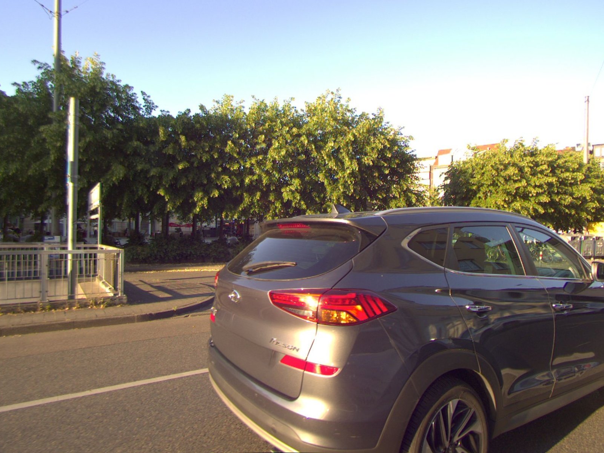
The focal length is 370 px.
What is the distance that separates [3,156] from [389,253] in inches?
668

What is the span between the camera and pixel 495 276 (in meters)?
2.42

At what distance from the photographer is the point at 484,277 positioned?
93.2 inches

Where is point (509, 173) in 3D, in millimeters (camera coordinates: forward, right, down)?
(21889, 11822, -2877)

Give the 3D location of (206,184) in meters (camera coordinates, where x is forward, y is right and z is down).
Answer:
(16.13, -4.20, -1.77)

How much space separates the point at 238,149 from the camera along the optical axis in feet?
56.0

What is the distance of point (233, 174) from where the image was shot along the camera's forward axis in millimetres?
16569

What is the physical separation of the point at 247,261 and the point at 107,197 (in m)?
15.5

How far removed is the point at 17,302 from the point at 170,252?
22.9 feet

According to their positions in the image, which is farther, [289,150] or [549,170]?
[549,170]

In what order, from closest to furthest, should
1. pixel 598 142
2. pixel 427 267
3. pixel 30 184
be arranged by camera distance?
pixel 427 267, pixel 30 184, pixel 598 142

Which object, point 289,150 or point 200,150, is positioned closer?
point 200,150

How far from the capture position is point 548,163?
2433 cm

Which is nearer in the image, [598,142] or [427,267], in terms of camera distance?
[427,267]

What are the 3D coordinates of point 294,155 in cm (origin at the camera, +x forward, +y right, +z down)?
(1718, -37, -315)

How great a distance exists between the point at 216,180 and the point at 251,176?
1.59m

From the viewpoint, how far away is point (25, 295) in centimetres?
957

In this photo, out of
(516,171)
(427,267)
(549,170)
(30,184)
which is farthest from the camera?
(549,170)

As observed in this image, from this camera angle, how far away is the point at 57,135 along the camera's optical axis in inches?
530

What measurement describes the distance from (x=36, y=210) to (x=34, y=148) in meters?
2.76

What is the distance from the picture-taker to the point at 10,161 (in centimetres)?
1349

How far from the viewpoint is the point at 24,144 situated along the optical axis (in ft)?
46.4

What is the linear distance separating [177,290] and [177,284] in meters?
0.76
